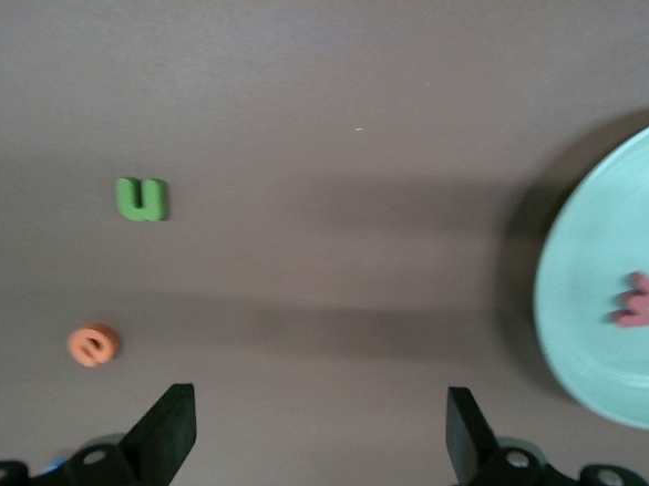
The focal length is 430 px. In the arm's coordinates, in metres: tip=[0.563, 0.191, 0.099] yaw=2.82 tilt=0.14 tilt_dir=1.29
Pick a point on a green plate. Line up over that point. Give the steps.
Green plate: at (616, 228)
Where the gripper would land: (332, 295)
Offset right in the picture ≈ 0.167 m
Offset up in the picture ≈ 0.043 m
Picture right, in the arm's axes = (cos(yaw), sin(yaw)) = (cos(2.82), sin(2.82)) = (-0.949, 0.316)
Picture up, in the arm's axes = (-sin(yaw), cos(yaw)) = (-0.316, -0.949)
Move = offset right × picture right + offset up × picture up = 0.167 × (-0.949, 0.316) + 0.043 × (-0.316, -0.949) = (-0.172, 0.012) m
Target = tip + move = (0.563, 0.191) + (-0.172, 0.012) = (0.391, 0.203) m
Length of the move = √((-0.172)² + 0.012²) = 0.172 m
Lined up to begin with (within 0.02 m)? 0.172 ≥ 0.02, so no
